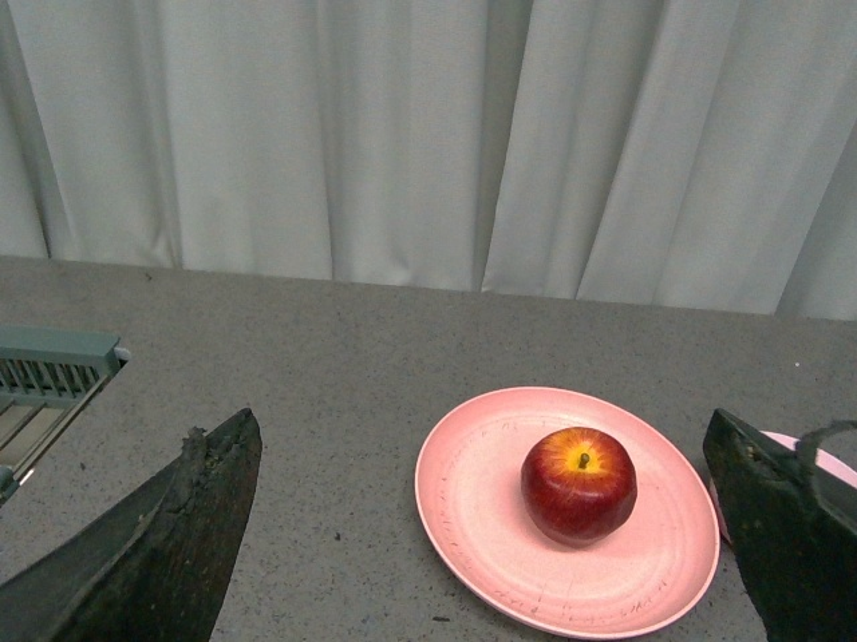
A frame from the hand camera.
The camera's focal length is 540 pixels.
**Report the vector from the camera to the apple as three numbers in millimetres, with axes x right, y down, z forward.**
(103, 100, 363)

